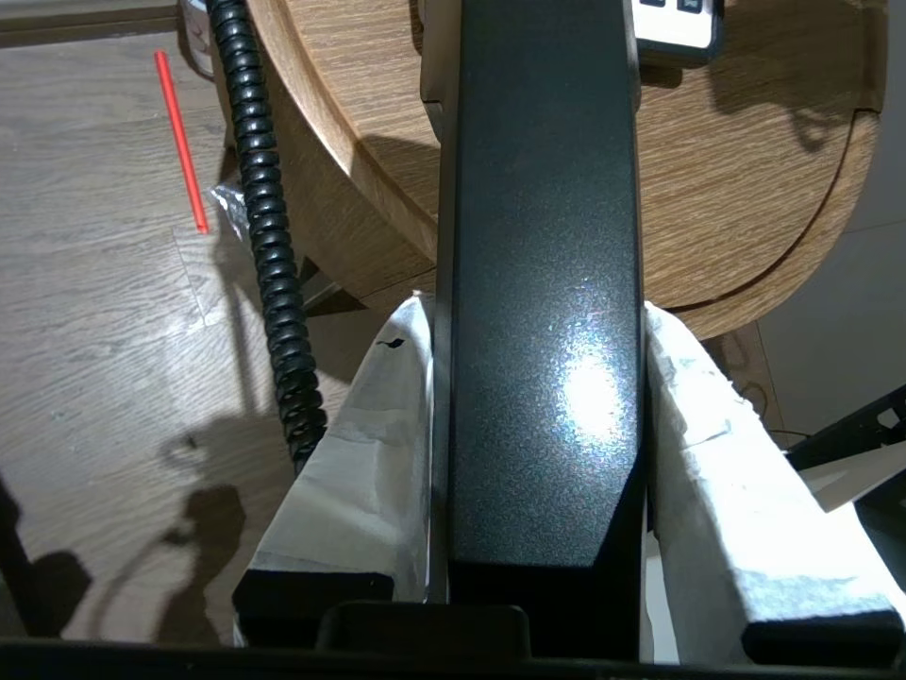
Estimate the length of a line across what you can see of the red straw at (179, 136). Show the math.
Physical size ≈ 24.2 cm
Opposite edges: (159, 50), (203, 233)
Size in pixels = √((203 − 159)² + (233 − 50)²) = 188 px
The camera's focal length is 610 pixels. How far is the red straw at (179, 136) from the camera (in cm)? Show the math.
Depth = focal length × physical size ÷ size in pixels = 610 × 24.2 ÷ 188 = 78.5 cm
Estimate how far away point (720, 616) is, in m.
0.064
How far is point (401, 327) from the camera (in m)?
0.106
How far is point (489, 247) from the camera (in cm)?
10.3
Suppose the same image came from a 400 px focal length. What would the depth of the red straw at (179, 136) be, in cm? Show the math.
Depth = focal length × physical size ÷ size in pixels = 400 × 24.2 ÷ 188 = 51.5 cm
